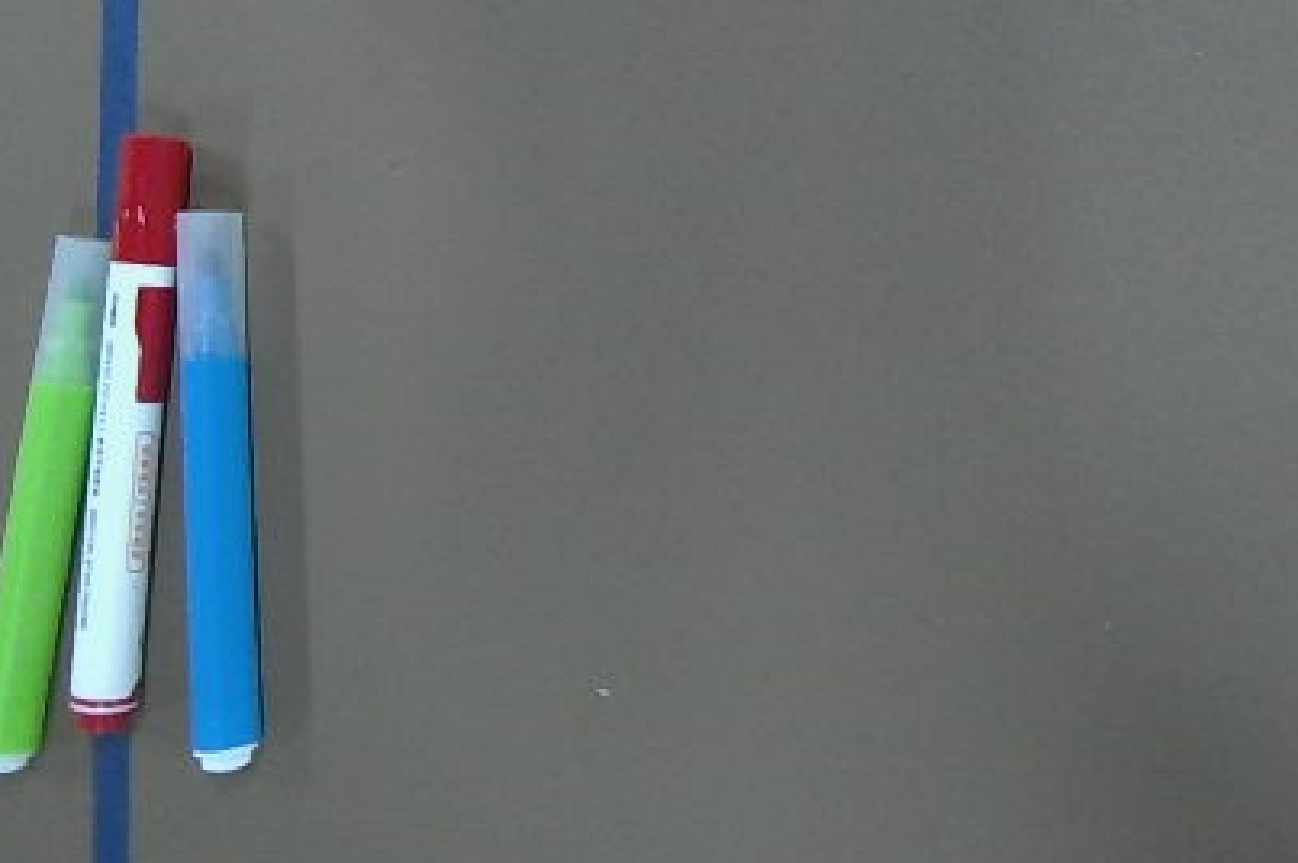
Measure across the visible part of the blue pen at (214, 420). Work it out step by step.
Physical size ≈ 13.2 cm
Edges: (207, 213), (228, 770)
Size in the image = √((228 − 207)² + (770 − 213)²) = 557 px
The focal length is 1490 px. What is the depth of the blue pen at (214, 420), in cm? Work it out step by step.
Depth = focal length × physical size ÷ size in the image = 1490 × 13.2 ÷ 557 = 35.3 cm
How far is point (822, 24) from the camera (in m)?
0.34
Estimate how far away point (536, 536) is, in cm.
34.9
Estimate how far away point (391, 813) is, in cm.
35.6
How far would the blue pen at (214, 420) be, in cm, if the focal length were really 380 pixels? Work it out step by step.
Depth = focal length × physical size ÷ size in the image = 380 × 13.2 ÷ 557 = 9.0 cm
